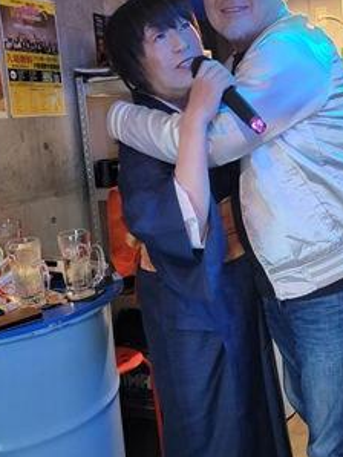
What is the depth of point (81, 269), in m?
1.48
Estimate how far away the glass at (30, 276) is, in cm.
148.1
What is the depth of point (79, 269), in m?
1.48
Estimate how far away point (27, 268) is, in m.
1.44
